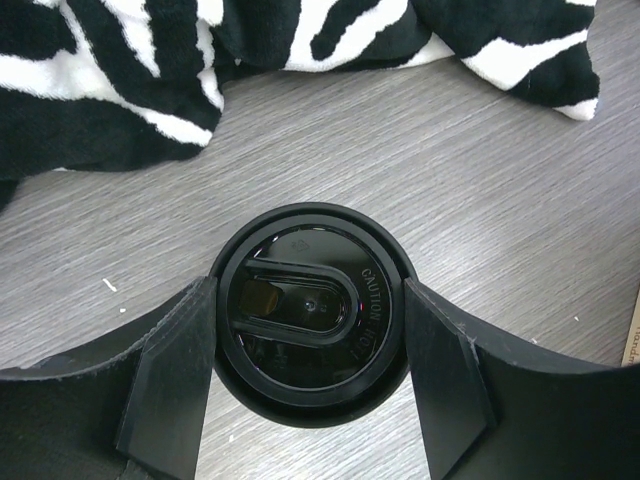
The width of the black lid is 6.7 cm.
